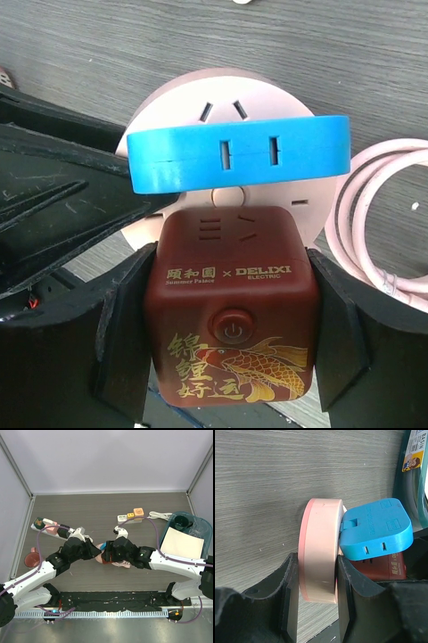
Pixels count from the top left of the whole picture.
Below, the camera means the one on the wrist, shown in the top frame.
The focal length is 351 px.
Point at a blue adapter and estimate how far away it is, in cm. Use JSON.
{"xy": [240, 153], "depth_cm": 10.9}
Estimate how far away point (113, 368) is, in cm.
9.0
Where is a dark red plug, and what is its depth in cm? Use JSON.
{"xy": [233, 303], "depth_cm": 10.4}
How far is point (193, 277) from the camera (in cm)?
10.8
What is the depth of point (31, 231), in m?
0.130
